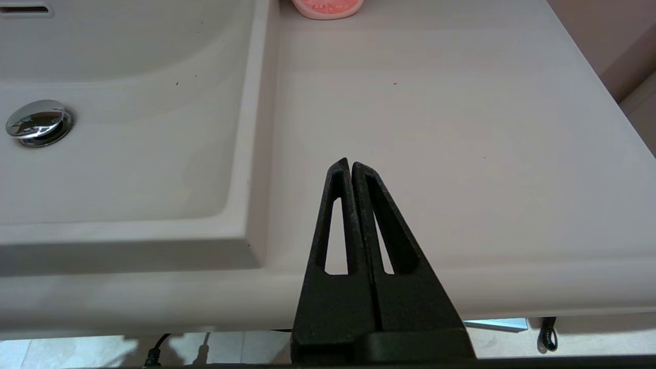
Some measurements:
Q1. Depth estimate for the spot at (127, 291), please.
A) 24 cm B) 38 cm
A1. A)

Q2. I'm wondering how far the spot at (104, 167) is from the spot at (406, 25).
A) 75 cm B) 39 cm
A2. B)

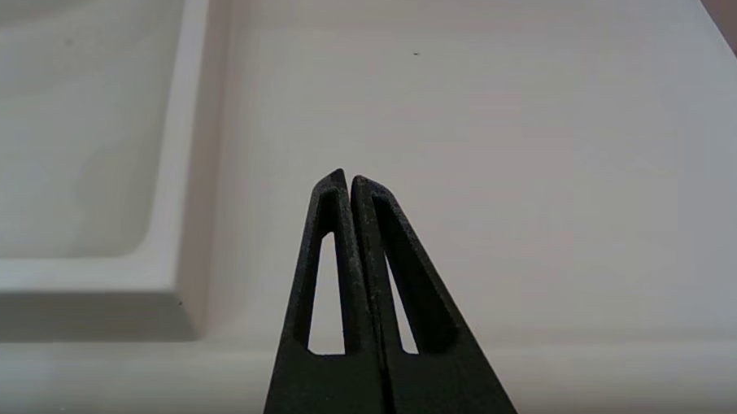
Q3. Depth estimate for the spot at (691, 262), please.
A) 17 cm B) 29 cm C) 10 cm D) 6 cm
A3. B)

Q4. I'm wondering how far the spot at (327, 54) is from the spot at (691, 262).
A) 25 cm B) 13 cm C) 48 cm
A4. A)

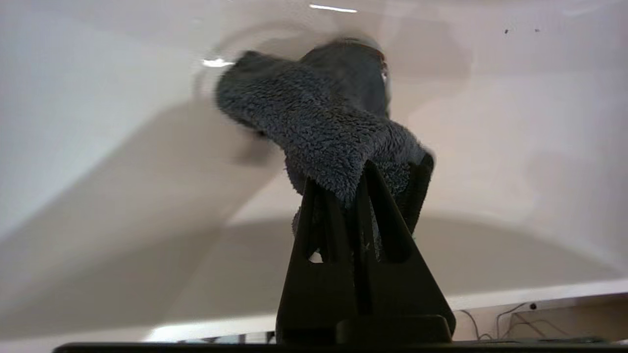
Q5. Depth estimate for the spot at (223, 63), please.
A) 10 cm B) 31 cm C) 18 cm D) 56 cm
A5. B)

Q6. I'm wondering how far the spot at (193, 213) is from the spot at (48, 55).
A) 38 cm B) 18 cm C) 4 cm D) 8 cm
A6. B)

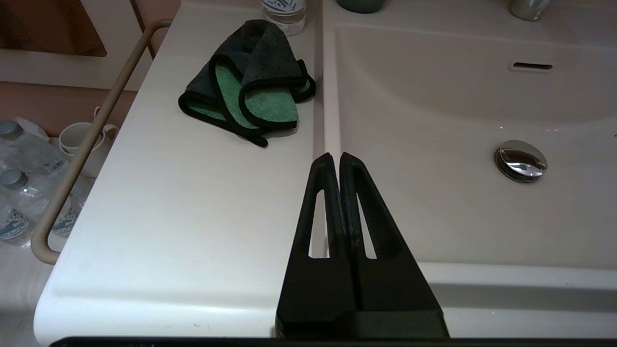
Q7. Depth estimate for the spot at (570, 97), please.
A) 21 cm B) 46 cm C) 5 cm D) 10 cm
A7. B)

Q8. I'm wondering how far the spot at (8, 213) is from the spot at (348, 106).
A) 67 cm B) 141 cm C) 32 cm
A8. A)

